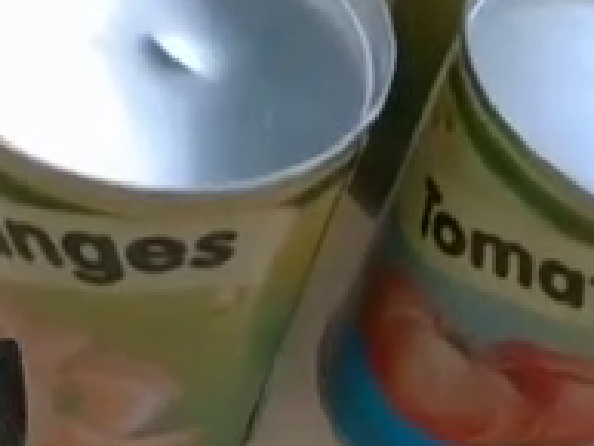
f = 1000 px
**Question:** From the camera, how far is the cans at pixel x=152, y=170? Report lengths in m.
**Answer:** 0.13 m.

**Question:** From the camera, how far is the spot at x=503, y=121? Report lengths in m.
**Answer:** 0.15 m.

**Question:** From the camera, how far is the spot at x=466, y=78? Report lengths in m.
**Answer:** 0.15 m.

**Question:** From the camera, how far is the spot at x=444, y=395? Report lengths in m.
**Answer:** 0.19 m.

